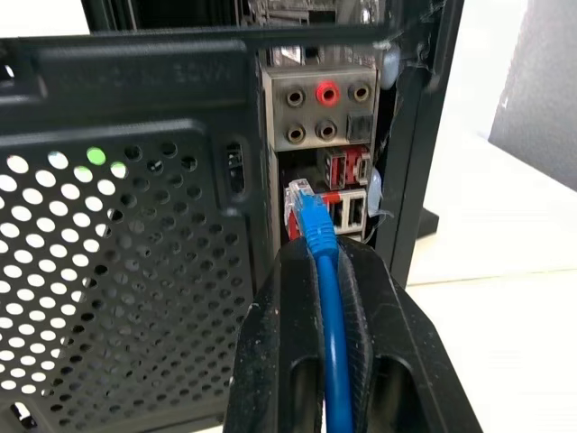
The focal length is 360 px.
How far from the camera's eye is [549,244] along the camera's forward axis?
306 mm

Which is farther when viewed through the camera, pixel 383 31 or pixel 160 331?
pixel 160 331

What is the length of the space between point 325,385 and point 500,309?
236 millimetres

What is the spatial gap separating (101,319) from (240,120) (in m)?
0.093

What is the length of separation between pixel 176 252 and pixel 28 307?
5.6 centimetres

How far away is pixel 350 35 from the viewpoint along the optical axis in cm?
10.8

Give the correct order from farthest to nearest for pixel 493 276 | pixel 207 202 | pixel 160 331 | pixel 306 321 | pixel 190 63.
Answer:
pixel 493 276, pixel 160 331, pixel 207 202, pixel 190 63, pixel 306 321

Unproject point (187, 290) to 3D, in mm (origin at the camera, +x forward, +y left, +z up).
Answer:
(140, 38, -29)

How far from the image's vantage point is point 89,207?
11.3 centimetres

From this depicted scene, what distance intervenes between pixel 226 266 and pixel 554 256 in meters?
0.292

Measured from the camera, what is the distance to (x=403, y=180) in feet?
0.458

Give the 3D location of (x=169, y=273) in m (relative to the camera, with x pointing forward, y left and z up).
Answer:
(0.133, 0.043, -0.021)

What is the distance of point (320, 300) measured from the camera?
0.072 metres

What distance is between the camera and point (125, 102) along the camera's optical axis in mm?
101

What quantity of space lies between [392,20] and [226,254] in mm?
96

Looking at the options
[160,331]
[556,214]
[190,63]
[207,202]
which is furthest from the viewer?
[556,214]

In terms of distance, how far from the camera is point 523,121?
577 millimetres

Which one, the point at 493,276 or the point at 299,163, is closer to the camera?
the point at 299,163

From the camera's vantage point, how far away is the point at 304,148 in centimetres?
12.2

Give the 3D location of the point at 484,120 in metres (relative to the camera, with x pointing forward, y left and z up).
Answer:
(0.646, -0.367, 0.176)

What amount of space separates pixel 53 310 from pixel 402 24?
6.10 inches

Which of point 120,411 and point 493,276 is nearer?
point 120,411

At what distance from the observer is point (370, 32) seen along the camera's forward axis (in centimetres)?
10.9
